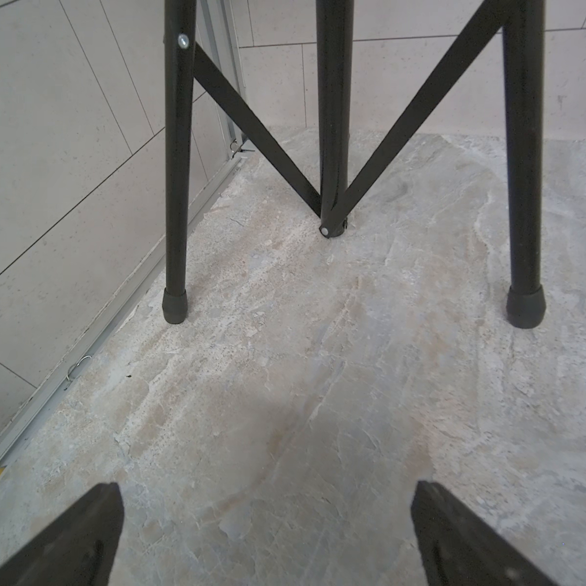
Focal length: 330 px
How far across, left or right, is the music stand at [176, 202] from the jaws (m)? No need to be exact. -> 0.05 left
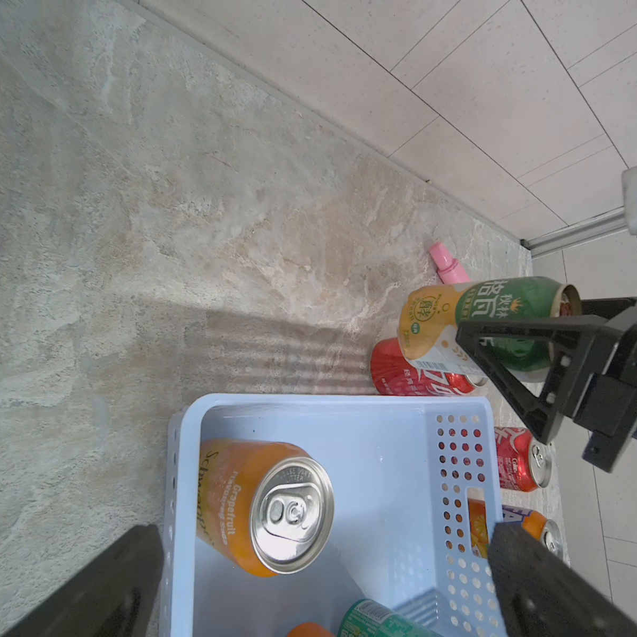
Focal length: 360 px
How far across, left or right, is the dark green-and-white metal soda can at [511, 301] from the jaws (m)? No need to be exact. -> 0.12 right
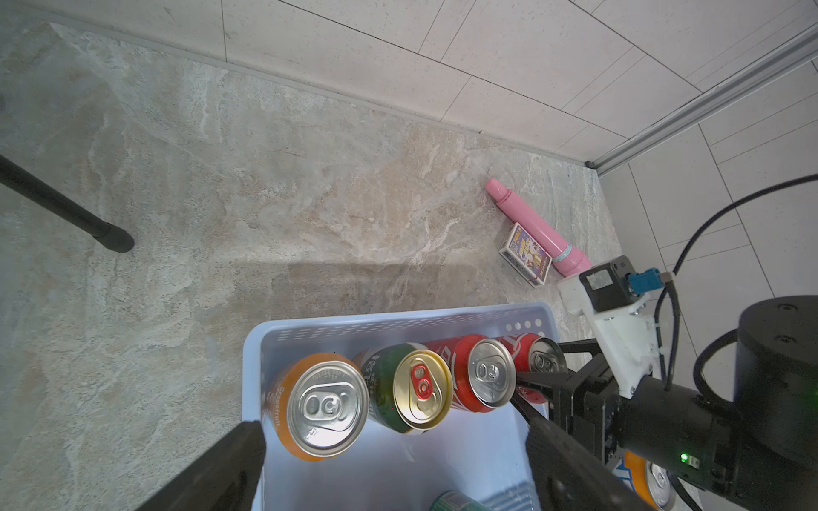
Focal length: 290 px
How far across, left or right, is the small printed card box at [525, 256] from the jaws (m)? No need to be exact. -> 0.20 right
